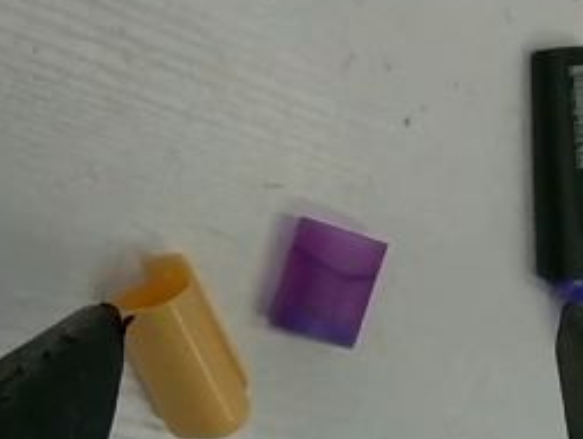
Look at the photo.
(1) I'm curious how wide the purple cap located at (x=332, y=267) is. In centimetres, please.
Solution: 2.5
